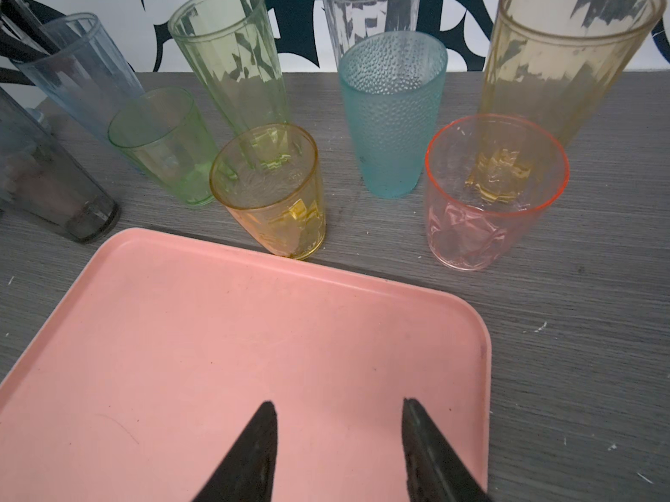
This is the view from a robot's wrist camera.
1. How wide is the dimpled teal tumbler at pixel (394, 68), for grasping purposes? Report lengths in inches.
2.8 in
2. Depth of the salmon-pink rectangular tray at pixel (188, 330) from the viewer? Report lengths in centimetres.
25.4 cm
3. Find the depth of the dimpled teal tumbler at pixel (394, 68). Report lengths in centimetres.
23.9 cm
